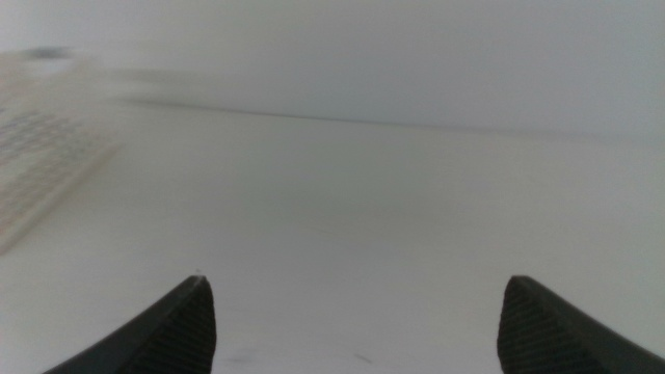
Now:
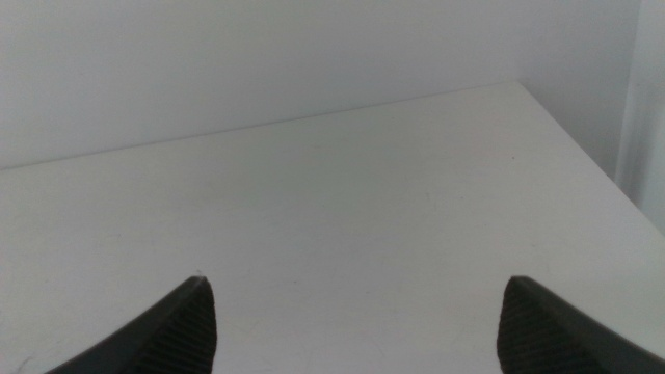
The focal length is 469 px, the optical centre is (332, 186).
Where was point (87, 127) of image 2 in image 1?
[283, 93]
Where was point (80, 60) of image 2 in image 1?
[290, 33]
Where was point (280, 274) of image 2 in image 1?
[469, 340]
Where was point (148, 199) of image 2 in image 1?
[337, 197]
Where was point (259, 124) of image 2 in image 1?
[449, 122]
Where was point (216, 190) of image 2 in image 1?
[404, 205]
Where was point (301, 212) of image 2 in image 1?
[495, 264]
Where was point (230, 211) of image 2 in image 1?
[418, 237]
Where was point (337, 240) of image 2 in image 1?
hidden
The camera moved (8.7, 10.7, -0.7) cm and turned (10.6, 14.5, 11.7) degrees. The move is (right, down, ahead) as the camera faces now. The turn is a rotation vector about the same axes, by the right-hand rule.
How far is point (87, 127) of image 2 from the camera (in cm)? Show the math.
In image 1: (283, 93)
Lens distortion: small
With the camera's turn undone = (283, 93) rotated by (-10.6, -14.5, -11.7) degrees = (149, 203)
Parallax in y = 203 − 127 = 76 px
Pixels from centre = 203 − 186 = 17 px
Depth = (focal length × move down − pixels from centre × move ahead) / parallax = (469 × 10.7 − 17 × (-0.7)) / 76 = (5018.3 − (-11.9)) / 76 = 5030.2 / 76 = 66.2 cm
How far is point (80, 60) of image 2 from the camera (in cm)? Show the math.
In image 1: (290, 33)
Lens distortion: small
With the camera's turn undone = (290, 33) rotated by (-10.6, -14.5, -11.7) degrees = (147, 142)
Parallax in y = 142 − 60 = 82 px
Pixels from centre = 142 − 186 = -44 px
Depth = (focal length × move down − pixels from centre × move ahead) / parallax = (469 × 10.7 − (-44) × (-0.7)) / 82 = (5018.3 − 30.8) / 82 = 4987.5 / 82 = 60.8 cm
